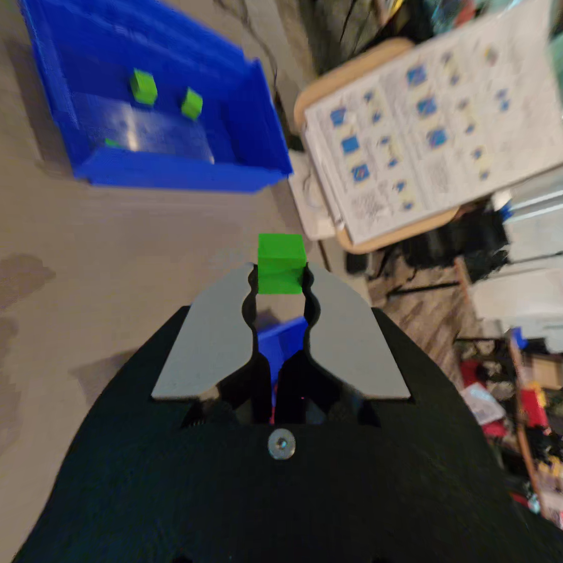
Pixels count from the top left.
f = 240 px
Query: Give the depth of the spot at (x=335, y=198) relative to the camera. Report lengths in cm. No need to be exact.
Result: 48cm
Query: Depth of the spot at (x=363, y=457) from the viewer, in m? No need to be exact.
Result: 0.05m
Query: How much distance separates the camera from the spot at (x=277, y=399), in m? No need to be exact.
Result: 0.39m
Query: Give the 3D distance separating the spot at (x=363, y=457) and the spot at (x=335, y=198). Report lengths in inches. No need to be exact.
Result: 19in
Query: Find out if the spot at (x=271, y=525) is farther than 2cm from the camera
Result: yes
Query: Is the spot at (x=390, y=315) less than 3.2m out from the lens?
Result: yes
